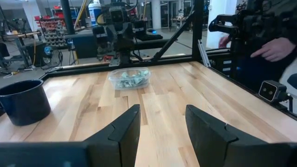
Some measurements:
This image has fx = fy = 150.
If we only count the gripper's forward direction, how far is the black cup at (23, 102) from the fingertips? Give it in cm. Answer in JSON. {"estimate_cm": 22.8}
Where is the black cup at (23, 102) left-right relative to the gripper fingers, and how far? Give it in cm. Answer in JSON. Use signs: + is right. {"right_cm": -31.9}
